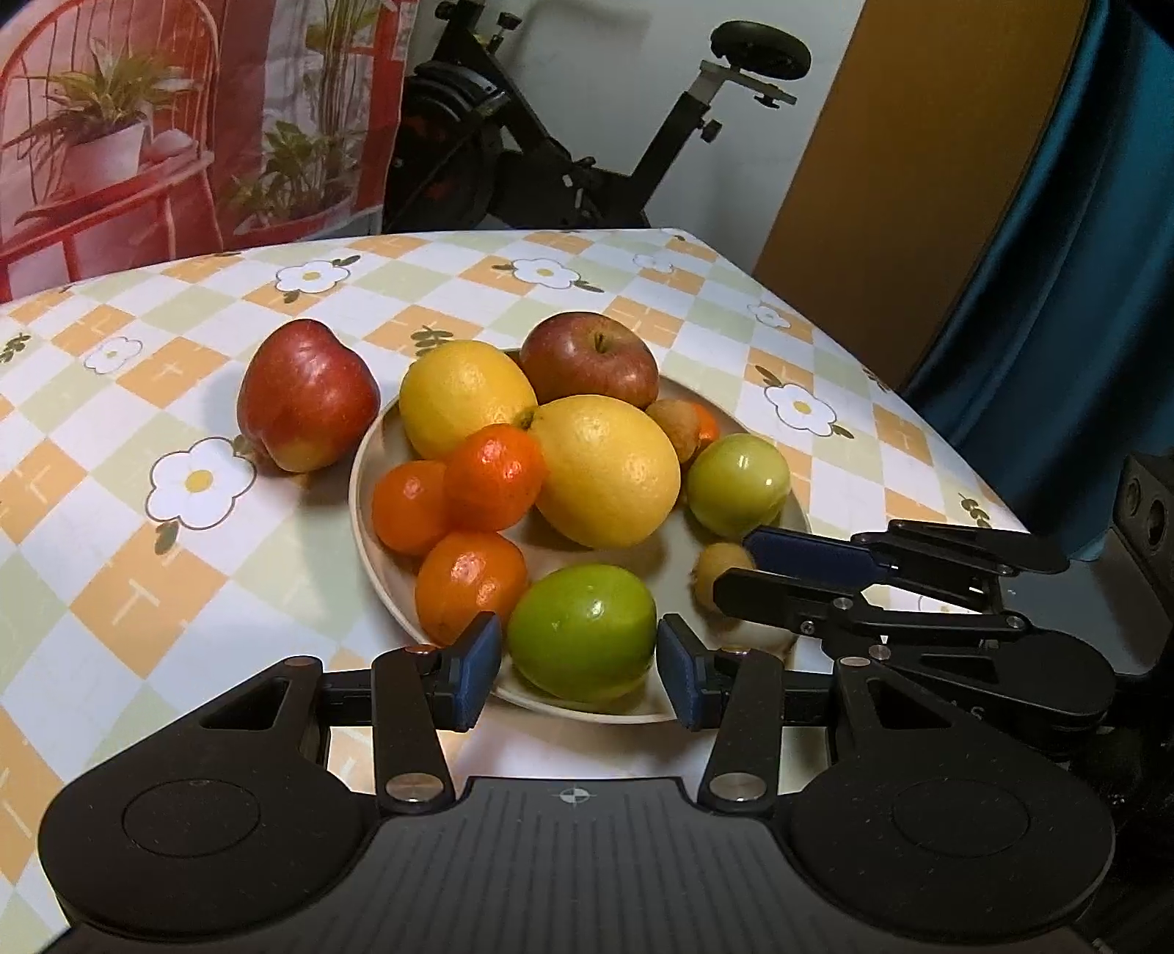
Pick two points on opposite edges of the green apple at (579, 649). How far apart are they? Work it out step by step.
Actual size ≈ 3.9 cm
Endpoints: (577, 704), (584, 564)
Size in pixels = √((584 − 577)² + (704 − 564)²) = 140 px
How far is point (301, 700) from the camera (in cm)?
7.5
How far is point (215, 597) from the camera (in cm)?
16.5
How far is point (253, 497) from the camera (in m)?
0.199
